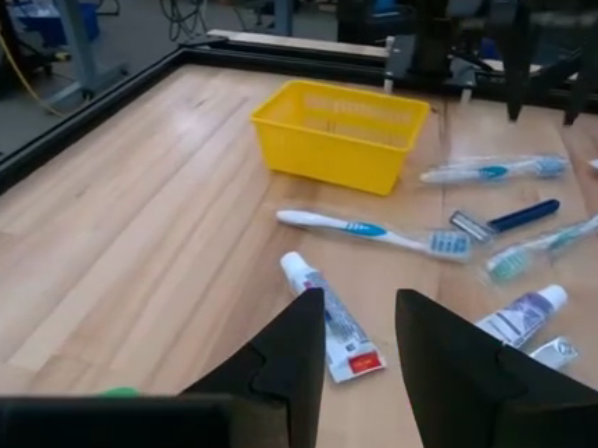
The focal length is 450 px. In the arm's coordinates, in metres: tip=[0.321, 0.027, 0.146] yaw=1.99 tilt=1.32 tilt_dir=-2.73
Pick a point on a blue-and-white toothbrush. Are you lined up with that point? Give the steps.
Blue-and-white toothbrush: at (360, 230)
Spot straight below the gripper: below the picture
Error right in the picture ~ 0.025 m
Error up in the picture ~ 0.216 m
Picture right, in the arm's axes = (cos(yaw), sin(yaw)) = (cos(1.99), sin(1.99)) = (-0.407, 0.913)
Picture up, in the arm's axes = (-sin(yaw), cos(yaw)) = (-0.913, -0.407)
Move = error right * picture right + error up * picture up = 0.025 * (-0.407, 0.913) + 0.216 * (-0.913, -0.407) = (-0.207, -0.065) m
Goal = tip + move = (0.321, 0.027) + (-0.207, -0.065) = (0.114, -0.038) m
Length of the move = sqrt((-0.207)**2 + (-0.065)**2) = 0.217 m
Lined up (within 0.02 m)? 0.217 >= 0.02, so no
